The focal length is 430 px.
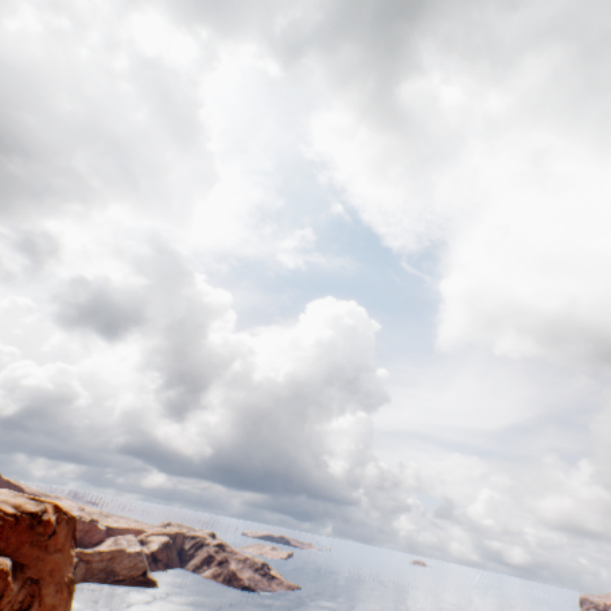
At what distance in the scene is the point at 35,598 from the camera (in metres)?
42.3

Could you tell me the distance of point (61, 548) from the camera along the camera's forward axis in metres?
46.8

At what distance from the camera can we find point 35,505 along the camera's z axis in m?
45.6

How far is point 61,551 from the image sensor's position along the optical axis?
46.7m

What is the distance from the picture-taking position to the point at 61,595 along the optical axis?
149ft

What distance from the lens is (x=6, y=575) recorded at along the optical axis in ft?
125

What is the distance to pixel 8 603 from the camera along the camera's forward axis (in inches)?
1488

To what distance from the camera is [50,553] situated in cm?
4500

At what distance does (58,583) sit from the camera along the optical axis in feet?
149
